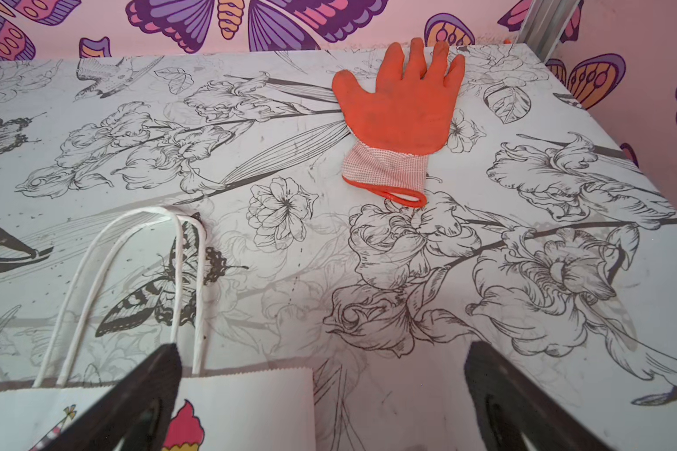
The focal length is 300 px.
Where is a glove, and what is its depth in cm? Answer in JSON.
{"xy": [397, 119], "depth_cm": 27.3}
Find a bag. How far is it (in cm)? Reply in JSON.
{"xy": [245, 416], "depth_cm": 14.8}
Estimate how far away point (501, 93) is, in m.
0.314
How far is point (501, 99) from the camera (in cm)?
30.6
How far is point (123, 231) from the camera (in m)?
0.224
